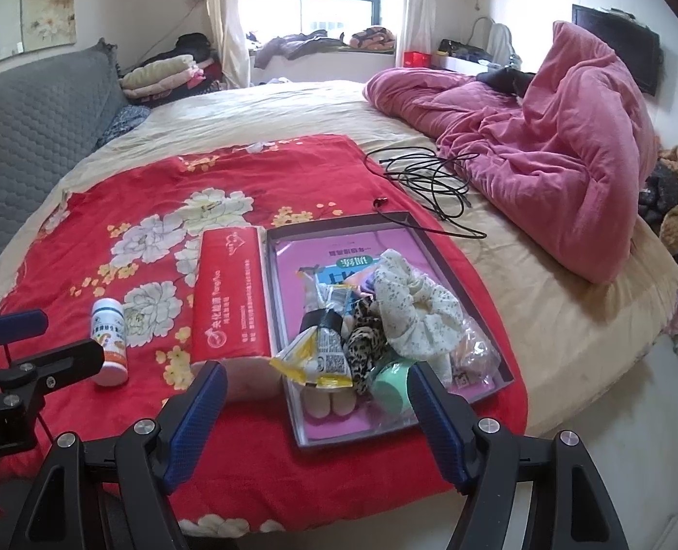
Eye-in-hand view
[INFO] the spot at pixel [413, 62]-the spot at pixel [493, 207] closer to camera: The spot at pixel [493, 207]
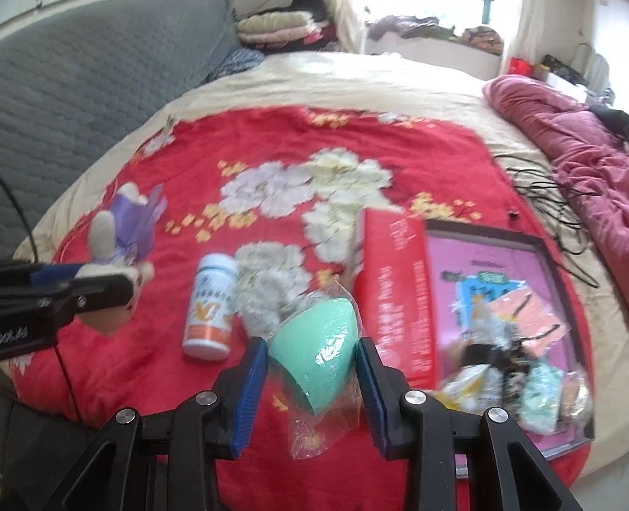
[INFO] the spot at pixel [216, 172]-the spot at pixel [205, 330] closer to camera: The spot at pixel [205, 330]
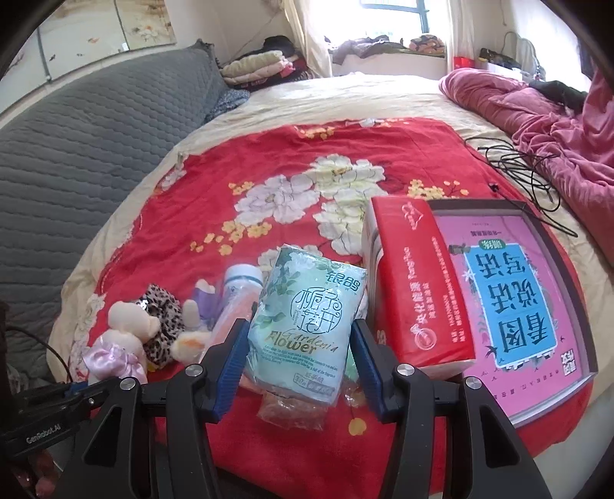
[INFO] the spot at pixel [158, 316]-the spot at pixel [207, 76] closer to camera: The spot at pixel [158, 316]
